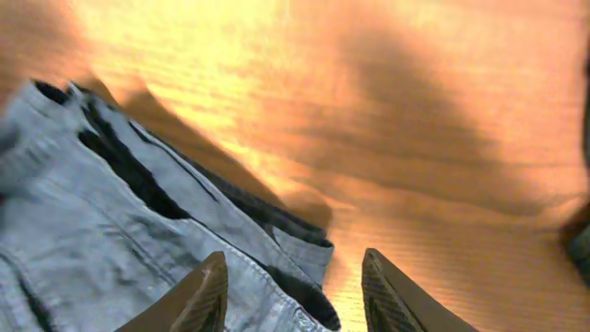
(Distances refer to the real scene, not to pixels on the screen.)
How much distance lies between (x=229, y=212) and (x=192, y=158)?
0.054 metres

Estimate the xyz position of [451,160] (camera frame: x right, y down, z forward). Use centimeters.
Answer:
(12.4, -0.3, 23.2)

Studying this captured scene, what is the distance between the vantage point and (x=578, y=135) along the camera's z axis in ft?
0.793

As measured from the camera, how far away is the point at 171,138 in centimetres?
22.5

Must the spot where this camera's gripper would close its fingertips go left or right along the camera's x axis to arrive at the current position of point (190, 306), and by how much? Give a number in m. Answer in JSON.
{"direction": "left", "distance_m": 0.021}

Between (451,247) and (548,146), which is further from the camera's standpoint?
(548,146)

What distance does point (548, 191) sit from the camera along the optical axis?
231mm

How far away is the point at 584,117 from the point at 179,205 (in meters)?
0.329

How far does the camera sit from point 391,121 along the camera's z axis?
0.237 meters

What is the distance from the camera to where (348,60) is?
24.6 centimetres

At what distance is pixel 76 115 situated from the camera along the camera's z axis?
8.65 inches

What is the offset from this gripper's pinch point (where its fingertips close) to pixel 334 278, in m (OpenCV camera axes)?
(0.030, 0.046, 0.115)

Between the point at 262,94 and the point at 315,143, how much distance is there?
0.057 metres

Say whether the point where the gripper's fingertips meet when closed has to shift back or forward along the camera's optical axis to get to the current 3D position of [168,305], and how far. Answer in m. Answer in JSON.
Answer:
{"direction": "back", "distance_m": 0.034}

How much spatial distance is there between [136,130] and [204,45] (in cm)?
8.7

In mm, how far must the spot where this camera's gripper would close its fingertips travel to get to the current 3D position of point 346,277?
130

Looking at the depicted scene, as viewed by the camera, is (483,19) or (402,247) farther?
(483,19)

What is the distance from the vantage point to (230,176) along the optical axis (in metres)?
0.221

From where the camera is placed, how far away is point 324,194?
0.729 feet

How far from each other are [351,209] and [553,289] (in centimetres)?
15.7

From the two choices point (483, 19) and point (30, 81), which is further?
point (483, 19)

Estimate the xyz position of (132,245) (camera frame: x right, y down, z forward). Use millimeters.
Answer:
(-115, 58, 214)

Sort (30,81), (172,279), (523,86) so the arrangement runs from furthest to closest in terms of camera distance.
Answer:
(523,86)
(30,81)
(172,279)

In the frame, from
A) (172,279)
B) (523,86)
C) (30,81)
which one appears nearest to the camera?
(172,279)

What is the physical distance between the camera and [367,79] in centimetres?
24.3

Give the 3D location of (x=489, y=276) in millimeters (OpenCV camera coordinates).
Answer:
(143, 81, 216)

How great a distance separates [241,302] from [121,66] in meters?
0.203
